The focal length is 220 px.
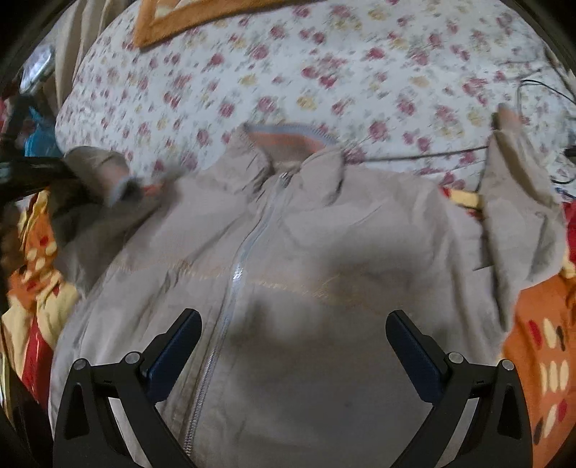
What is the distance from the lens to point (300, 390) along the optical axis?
0.391 feet

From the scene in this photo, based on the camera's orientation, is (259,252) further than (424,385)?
Yes

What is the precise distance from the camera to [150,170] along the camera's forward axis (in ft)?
1.110

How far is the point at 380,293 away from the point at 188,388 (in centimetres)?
16.0

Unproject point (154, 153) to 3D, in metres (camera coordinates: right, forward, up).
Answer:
(-0.249, 0.321, 0.167)

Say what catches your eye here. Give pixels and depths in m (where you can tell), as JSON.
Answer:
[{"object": "thin cable", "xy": [414, 157]}, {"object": "zip", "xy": [246, 250], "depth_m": 0.199}, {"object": "sleeve", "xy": [101, 169]}, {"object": "floral quilt", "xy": [324, 72], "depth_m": 0.239}, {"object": "beige zip-up jacket", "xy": [288, 234], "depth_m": 0.215}]

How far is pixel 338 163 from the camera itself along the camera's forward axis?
0.231 meters

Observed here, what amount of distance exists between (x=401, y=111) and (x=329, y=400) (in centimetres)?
32.6

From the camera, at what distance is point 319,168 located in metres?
0.234

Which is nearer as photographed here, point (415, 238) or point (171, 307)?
point (171, 307)

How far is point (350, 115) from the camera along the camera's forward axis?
247 mm

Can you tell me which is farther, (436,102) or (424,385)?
(436,102)

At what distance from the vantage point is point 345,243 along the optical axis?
7.94 inches

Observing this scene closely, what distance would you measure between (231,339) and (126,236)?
0.733 feet

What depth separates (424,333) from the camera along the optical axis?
12.9 centimetres

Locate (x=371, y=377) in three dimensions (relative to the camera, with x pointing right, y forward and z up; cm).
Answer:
(5.1, 11.7, -8.4)

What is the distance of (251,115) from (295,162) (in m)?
0.097

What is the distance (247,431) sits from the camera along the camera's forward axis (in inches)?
3.94
